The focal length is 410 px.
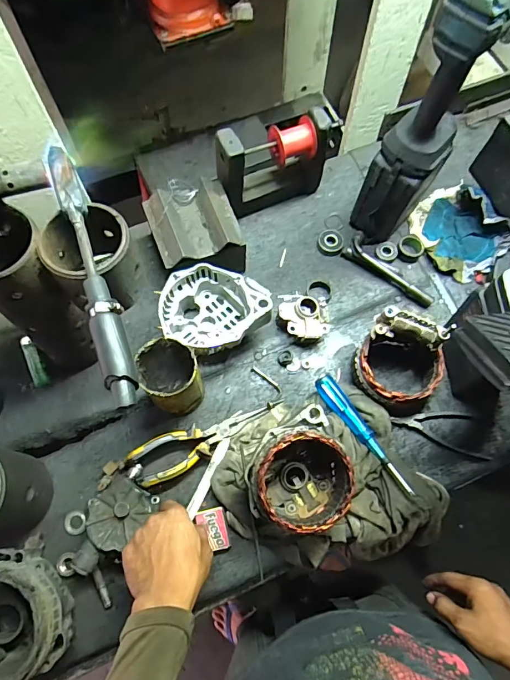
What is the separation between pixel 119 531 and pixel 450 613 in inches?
16.59

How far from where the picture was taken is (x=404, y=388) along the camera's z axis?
612 millimetres

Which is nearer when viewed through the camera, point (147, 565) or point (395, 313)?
point (147, 565)

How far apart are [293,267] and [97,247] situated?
322 mm

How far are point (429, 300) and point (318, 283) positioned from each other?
0.575 feet

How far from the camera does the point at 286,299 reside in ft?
2.078

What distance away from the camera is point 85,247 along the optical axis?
410mm

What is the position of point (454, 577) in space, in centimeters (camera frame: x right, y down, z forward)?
(26.2, 31.3, 50.4)

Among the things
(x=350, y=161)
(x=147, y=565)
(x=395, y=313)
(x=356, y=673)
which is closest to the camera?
(x=356, y=673)

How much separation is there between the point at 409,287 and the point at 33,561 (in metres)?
0.641

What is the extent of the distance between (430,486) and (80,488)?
1.588 feet

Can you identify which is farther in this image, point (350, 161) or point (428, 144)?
point (350, 161)

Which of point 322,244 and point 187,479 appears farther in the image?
point 322,244

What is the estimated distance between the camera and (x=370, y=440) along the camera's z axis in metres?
0.539

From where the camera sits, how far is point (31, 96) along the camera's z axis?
0.622m

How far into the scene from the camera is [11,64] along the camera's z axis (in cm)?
58.3

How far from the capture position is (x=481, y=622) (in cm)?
43.5

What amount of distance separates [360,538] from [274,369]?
0.873 feet

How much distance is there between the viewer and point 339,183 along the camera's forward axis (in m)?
0.769

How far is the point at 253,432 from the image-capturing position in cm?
57.1

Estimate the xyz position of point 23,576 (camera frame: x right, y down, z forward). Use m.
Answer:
(-0.248, 0.254, 0.416)

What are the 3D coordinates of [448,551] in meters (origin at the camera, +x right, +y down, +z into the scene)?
(0.654, 0.718, 1.308)

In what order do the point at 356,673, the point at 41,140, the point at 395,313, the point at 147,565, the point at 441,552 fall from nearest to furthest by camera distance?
1. the point at 356,673
2. the point at 147,565
3. the point at 395,313
4. the point at 41,140
5. the point at 441,552
